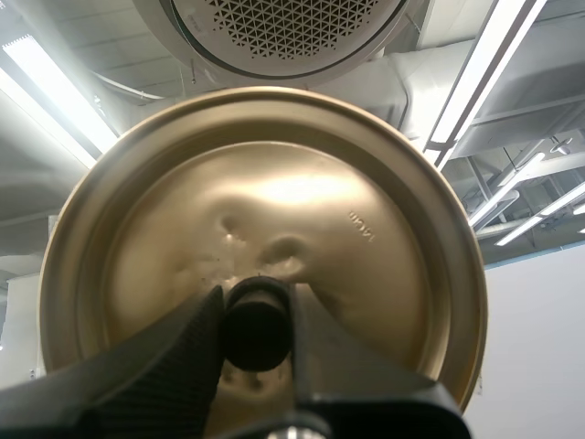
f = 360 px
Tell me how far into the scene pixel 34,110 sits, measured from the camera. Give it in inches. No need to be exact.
53
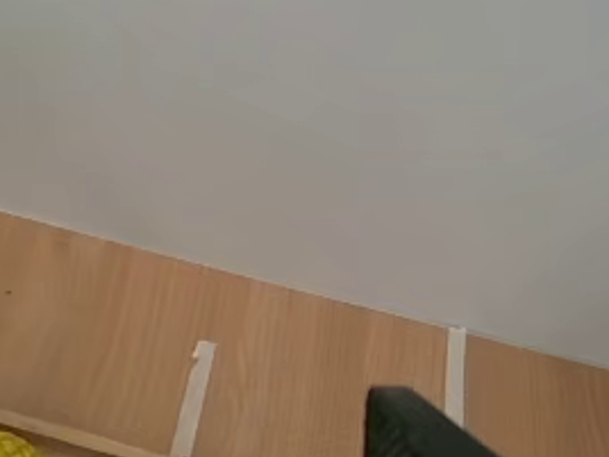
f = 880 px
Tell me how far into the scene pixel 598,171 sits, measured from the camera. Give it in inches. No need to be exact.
19
